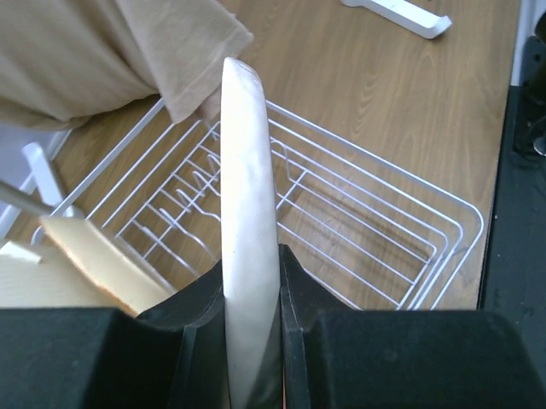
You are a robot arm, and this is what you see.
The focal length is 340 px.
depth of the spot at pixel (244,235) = 0.087 m.
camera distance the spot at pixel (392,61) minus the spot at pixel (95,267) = 0.259 m.
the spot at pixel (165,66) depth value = 0.317 m.
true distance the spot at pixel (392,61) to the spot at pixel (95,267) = 0.509 m.
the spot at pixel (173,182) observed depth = 0.520 m.
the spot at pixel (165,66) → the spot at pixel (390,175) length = 0.310 m.
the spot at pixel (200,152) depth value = 0.533 m.
